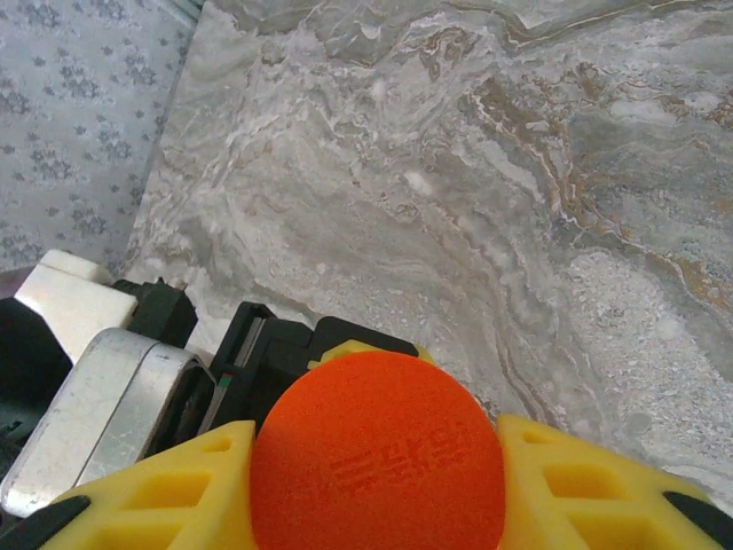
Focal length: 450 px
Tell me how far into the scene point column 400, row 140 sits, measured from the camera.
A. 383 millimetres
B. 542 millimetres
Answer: A. 383 millimetres
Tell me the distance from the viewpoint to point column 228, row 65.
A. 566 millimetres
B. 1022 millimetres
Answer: A. 566 millimetres
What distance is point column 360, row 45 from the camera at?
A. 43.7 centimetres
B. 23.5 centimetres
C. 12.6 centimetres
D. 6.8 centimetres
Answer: A. 43.7 centimetres
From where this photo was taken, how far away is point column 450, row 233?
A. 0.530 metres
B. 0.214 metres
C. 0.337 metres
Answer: C. 0.337 metres
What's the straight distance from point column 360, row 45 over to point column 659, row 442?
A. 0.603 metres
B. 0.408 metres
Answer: B. 0.408 metres
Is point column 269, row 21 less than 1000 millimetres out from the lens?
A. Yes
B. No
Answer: A. Yes
